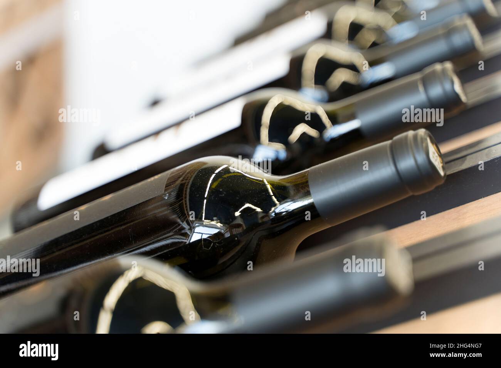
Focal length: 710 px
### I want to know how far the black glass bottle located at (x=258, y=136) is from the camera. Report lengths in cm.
41.1 cm

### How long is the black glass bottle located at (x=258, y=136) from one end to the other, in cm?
27.0 cm

